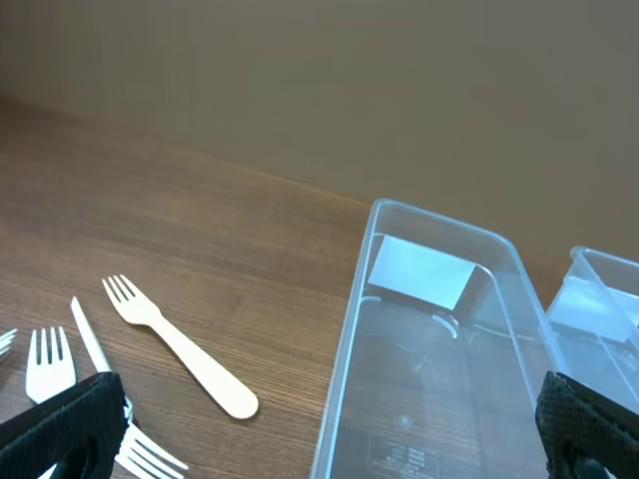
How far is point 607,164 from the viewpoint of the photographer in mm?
556

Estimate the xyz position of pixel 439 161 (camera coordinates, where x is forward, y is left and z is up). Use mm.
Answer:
(589, -166, 107)

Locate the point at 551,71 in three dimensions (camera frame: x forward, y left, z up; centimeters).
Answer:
(51.4, -28.3, 20.5)

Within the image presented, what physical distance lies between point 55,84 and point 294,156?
13.91 inches

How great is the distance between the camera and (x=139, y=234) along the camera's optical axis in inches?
16.75

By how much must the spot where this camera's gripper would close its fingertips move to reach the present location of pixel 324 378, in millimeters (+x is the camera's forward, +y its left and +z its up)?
(231, -2, -71)

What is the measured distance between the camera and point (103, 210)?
446mm

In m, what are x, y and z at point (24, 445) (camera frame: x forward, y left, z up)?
(0.067, 0.045, -0.032)

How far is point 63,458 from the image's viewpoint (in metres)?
0.076

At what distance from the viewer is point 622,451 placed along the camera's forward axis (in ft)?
0.218

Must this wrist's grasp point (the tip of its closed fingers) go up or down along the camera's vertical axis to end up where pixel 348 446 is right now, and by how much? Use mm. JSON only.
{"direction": "down", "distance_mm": 102}

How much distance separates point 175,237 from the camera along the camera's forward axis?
438mm

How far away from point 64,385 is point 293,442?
146mm

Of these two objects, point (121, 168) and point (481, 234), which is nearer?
point (481, 234)

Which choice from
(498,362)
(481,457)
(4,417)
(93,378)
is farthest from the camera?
(498,362)

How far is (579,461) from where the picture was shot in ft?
0.262

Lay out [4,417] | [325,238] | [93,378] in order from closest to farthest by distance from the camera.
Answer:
[93,378], [4,417], [325,238]

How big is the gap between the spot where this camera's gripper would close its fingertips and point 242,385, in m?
0.221

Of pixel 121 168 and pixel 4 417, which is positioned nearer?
pixel 4 417

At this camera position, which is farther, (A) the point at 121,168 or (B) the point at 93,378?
(A) the point at 121,168

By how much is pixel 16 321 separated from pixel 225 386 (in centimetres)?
15.4

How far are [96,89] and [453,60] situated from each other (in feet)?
1.593

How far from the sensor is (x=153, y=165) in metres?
0.560

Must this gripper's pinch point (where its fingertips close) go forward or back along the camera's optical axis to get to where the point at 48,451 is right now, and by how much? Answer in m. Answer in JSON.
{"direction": "back", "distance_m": 0.023}

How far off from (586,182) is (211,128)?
52.4 centimetres

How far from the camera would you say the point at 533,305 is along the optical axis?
1.011ft

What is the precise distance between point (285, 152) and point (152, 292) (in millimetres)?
317
